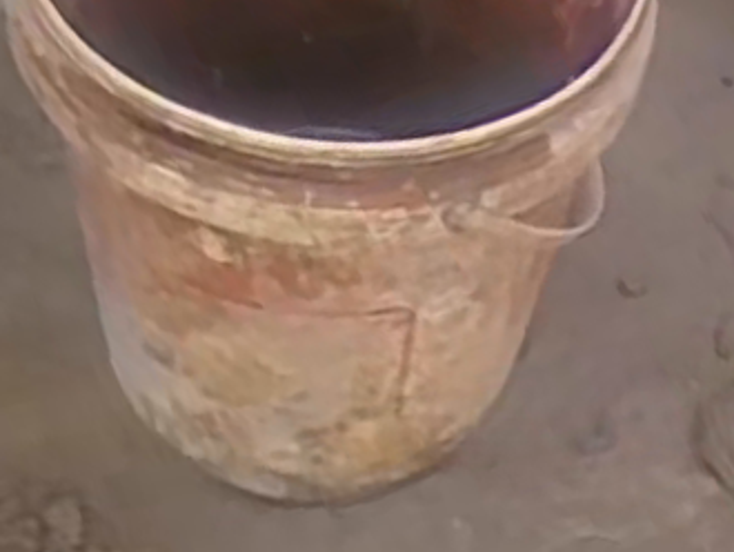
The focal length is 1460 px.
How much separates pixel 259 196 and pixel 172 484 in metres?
0.332

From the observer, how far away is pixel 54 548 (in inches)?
34.83

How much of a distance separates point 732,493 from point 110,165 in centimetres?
47.0

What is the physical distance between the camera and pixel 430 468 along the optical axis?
0.916m

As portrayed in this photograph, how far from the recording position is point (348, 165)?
62.1 centimetres

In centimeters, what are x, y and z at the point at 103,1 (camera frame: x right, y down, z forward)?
(-14.6, -15.3, 82.1)

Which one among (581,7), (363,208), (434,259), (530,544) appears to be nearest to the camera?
(363,208)

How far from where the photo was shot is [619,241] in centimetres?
101.6

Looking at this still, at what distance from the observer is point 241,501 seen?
905mm

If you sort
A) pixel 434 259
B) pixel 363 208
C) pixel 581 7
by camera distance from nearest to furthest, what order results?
pixel 363 208, pixel 434 259, pixel 581 7

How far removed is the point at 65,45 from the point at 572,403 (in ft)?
1.455

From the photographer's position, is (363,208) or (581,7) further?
(581,7)

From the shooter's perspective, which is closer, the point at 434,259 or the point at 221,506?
the point at 434,259

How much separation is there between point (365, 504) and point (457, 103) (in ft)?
0.831

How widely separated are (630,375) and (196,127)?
44.5cm

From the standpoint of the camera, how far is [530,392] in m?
0.948

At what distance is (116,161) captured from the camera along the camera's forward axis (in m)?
0.656

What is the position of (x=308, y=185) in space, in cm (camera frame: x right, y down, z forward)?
(-2.5, -3.9, 63.0)

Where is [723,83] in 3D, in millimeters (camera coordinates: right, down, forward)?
(280, -151, 1126)

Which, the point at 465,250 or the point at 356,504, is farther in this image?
the point at 356,504

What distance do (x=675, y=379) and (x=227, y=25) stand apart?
37.4 centimetres

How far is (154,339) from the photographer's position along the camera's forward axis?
2.675ft

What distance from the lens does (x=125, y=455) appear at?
0.933m
